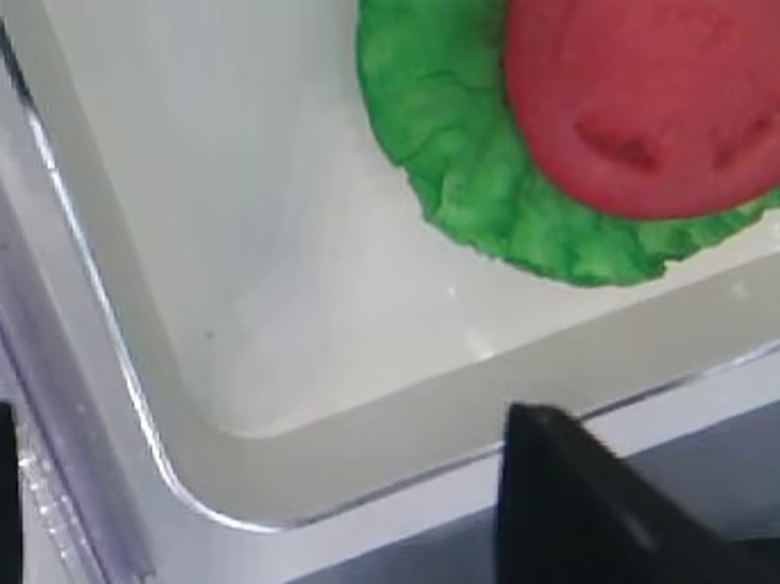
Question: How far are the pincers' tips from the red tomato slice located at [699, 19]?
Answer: about 152 millimeters

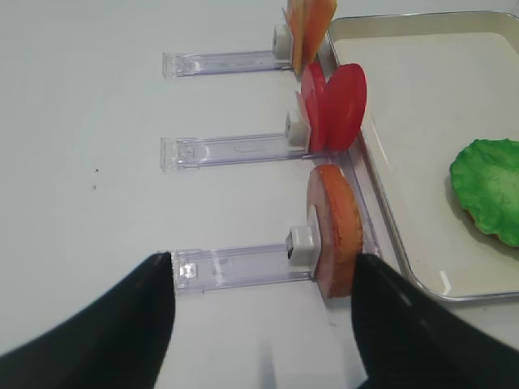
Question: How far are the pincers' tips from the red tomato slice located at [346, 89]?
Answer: about 253 millimeters

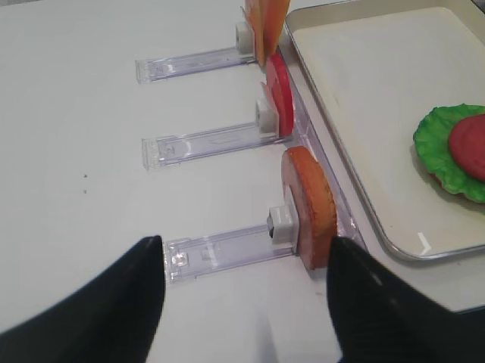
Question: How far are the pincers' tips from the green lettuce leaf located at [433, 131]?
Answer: about 318 millimeters

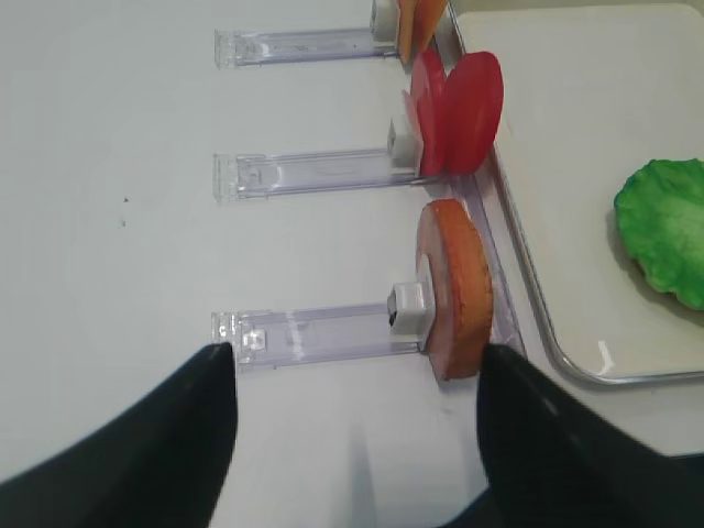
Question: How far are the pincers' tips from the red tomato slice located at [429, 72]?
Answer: about 260 millimeters

